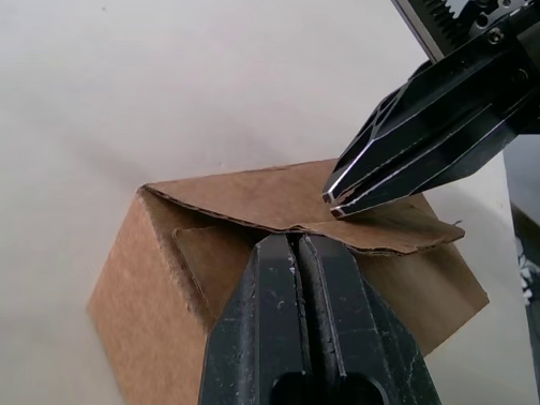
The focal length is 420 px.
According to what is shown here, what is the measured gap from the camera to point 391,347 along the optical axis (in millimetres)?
62

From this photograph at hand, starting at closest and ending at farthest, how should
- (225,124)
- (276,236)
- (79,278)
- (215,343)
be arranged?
1. (215,343)
2. (276,236)
3. (79,278)
4. (225,124)

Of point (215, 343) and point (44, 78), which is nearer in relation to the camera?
point (215, 343)

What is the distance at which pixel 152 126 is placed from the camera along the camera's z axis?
0.206m

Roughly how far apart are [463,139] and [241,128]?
142mm

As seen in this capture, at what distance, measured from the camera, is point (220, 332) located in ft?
0.213

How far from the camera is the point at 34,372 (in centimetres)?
11.4

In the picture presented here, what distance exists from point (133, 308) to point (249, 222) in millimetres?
41

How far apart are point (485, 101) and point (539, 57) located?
0.019m

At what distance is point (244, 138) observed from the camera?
23.6 cm

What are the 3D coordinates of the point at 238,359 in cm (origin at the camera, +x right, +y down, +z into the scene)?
(-0.5, 2.2, 6.0)

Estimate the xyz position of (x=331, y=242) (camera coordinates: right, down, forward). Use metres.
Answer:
(0.013, 0.008, 0.087)

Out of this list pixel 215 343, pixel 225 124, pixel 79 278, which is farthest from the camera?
pixel 225 124

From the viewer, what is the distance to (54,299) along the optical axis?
5.10 inches

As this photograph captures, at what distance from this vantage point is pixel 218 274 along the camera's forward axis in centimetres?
9.6

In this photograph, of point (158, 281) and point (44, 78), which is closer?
point (158, 281)

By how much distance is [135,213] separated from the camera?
4.11 inches

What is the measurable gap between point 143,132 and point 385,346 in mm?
168

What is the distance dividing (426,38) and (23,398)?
0.165 metres

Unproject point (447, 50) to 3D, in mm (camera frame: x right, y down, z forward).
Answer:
(58, -50, 141)

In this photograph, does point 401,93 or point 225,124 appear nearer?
point 401,93

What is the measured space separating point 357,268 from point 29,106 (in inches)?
6.43

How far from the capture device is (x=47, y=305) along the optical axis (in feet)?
0.418
